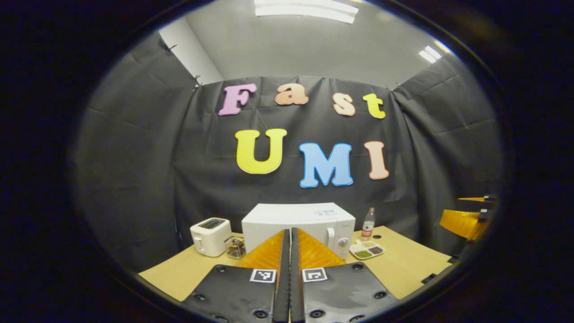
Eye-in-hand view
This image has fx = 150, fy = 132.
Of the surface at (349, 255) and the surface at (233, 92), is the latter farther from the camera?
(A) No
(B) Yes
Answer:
(B) Yes
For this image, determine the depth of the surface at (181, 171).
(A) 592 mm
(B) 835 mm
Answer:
(B) 835 mm
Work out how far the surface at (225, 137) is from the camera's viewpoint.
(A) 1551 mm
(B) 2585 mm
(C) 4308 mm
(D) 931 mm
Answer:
(D) 931 mm
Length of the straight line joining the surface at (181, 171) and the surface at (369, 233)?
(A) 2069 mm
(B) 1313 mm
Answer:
(B) 1313 mm
